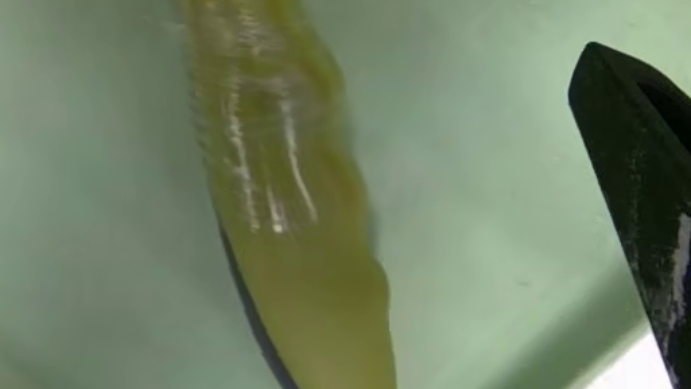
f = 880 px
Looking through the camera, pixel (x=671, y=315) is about 10 centimetres away.
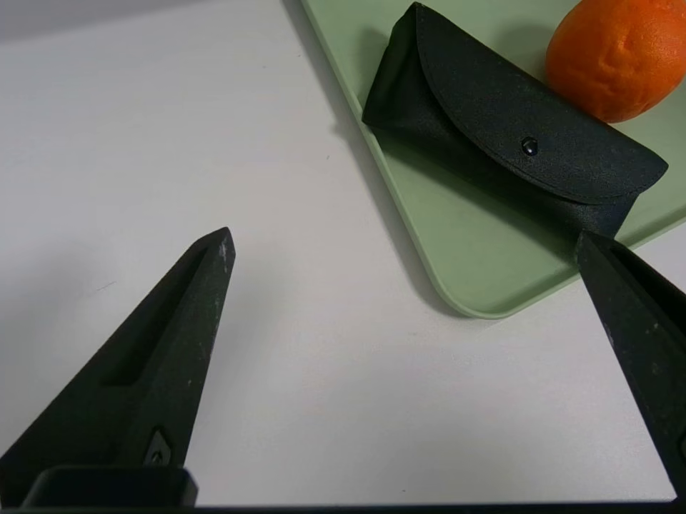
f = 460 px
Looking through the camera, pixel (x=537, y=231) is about 27 centimetres away.
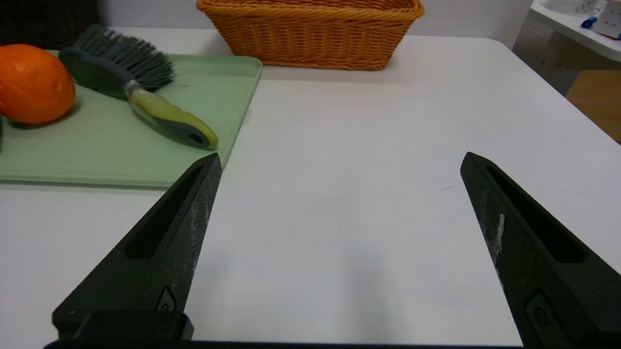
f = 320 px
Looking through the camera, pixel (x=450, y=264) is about 22 centimetres away.
